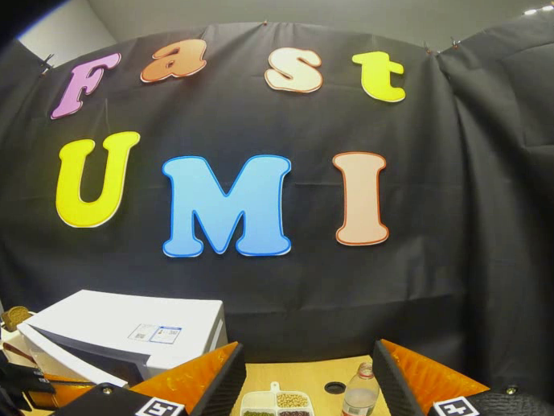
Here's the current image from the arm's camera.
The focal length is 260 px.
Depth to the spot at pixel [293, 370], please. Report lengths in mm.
559 mm.
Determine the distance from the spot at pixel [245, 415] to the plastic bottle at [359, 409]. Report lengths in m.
0.256 m.
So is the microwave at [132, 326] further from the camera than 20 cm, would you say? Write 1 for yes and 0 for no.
1
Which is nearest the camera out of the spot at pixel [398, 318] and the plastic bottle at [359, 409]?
The plastic bottle at [359, 409].
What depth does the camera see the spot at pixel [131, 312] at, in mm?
439 mm.
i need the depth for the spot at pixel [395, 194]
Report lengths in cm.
68.3 cm.
